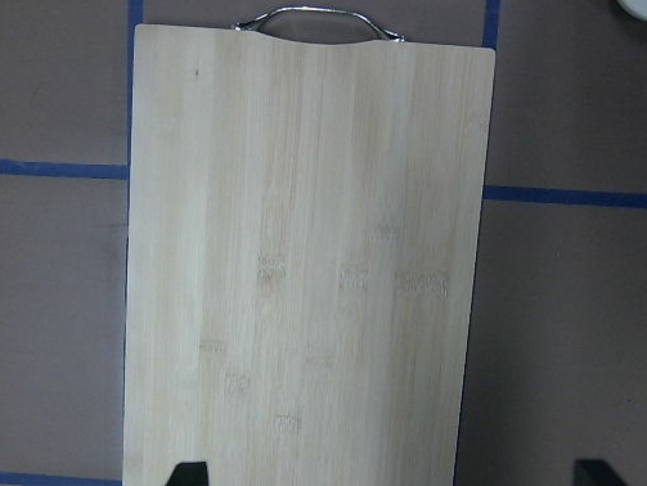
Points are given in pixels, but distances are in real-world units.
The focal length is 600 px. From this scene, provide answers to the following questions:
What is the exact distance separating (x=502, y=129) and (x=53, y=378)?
0.372 m

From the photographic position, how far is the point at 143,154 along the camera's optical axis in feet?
1.364

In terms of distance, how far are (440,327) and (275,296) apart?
0.119 metres

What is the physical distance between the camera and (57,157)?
428 mm

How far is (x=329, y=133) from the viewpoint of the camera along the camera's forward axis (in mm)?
409

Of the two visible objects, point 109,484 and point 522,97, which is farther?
point 109,484

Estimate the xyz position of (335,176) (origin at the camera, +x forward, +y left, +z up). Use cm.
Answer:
(41.2, -0.8, 4.5)

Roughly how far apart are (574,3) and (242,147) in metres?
0.244

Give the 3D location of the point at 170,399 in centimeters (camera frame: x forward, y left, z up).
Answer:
(43.2, 11.1, -11.3)

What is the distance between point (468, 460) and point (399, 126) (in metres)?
0.250

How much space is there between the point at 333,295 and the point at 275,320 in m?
0.045

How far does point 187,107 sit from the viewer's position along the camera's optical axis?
0.411 metres

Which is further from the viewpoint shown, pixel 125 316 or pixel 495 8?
pixel 125 316

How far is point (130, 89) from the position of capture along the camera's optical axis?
1.378 ft

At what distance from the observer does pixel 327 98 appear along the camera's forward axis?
0.407 meters

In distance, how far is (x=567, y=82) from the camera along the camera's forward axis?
406 mm

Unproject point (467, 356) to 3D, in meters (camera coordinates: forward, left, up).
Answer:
(0.429, -0.105, -0.083)

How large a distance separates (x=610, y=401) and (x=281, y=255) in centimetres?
26.3

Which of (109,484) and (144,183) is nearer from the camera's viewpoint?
(144,183)

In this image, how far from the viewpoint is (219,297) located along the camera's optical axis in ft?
1.387

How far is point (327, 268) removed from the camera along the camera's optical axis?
418mm
